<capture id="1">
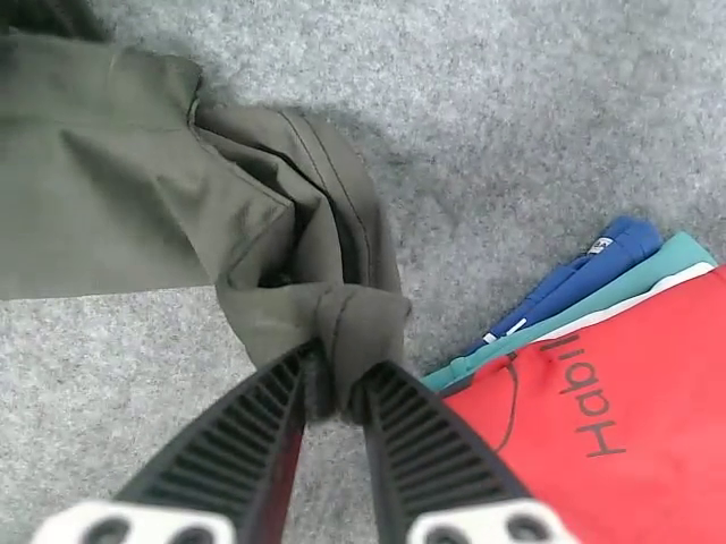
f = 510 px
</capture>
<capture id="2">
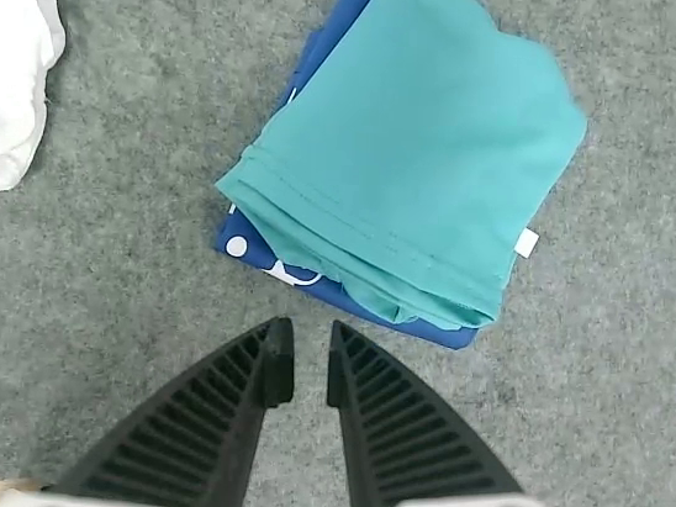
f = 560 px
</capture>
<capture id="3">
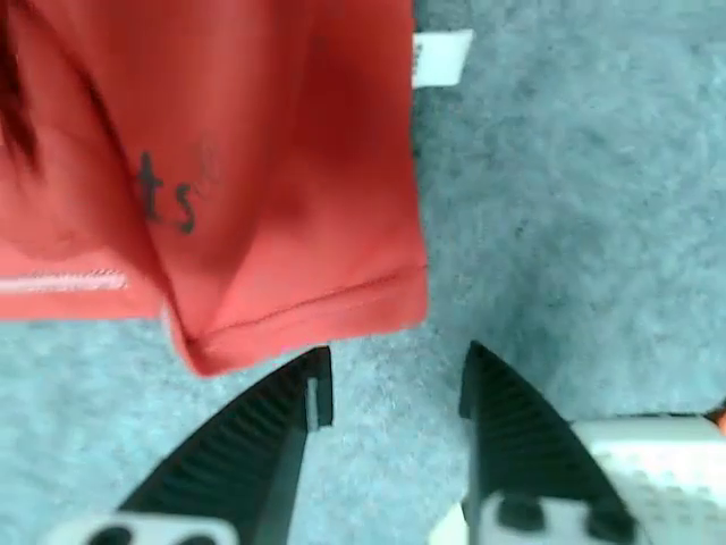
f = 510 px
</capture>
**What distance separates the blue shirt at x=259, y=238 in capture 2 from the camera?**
about 27.4 cm

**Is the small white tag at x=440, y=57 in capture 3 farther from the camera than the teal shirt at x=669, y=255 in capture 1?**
no

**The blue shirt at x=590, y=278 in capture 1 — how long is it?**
about 10.1 cm

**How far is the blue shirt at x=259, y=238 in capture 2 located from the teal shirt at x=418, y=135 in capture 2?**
about 9.4 cm

